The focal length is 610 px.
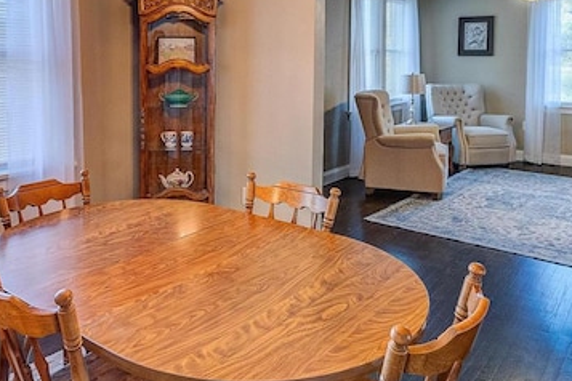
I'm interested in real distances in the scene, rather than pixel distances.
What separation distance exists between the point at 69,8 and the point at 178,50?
831 millimetres

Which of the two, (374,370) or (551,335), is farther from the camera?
(551,335)

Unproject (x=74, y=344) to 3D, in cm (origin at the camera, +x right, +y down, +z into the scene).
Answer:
(-48, 35, 133)

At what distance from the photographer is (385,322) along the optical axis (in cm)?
154

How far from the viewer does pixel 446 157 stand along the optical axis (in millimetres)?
6956

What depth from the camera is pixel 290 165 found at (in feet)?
14.0

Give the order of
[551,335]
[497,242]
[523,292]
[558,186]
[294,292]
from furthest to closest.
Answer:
[558,186] > [497,242] > [523,292] > [551,335] > [294,292]

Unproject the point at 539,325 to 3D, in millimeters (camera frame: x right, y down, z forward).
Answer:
(1405, 758, 3442)

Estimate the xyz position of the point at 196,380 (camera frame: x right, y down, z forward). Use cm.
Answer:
(-19, 41, 127)

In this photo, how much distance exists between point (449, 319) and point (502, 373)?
1.90 ft

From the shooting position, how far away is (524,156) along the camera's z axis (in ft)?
28.7

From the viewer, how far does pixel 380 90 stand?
757cm

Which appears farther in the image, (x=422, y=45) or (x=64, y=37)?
(x=422, y=45)

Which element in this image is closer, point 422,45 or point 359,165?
point 359,165

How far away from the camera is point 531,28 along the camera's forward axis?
27.6 feet

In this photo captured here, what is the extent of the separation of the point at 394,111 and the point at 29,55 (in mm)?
5704

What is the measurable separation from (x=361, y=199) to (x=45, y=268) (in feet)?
16.0

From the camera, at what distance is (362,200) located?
644 centimetres

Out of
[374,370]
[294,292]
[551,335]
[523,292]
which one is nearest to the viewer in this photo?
[374,370]

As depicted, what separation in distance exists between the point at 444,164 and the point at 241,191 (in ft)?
9.91

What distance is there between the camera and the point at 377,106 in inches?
259

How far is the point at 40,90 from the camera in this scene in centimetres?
356

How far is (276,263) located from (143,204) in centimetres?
106
